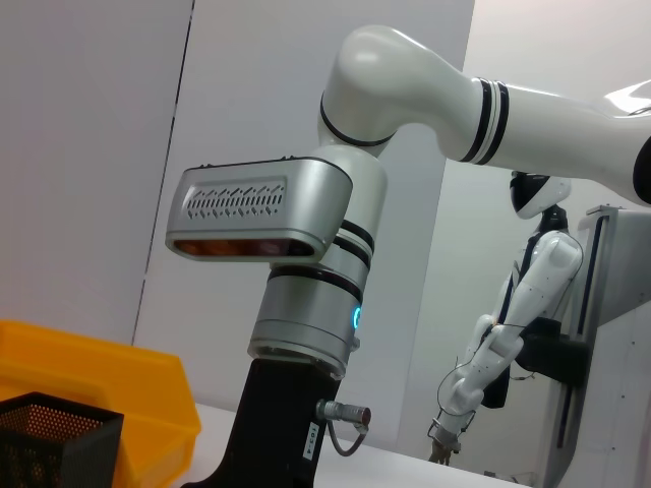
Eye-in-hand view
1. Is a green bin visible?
no
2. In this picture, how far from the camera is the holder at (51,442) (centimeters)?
about 35.3 centimetres
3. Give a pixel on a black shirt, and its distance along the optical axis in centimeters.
not in this picture
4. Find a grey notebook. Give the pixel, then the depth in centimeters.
no grey notebook visible
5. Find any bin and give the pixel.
(113,371)
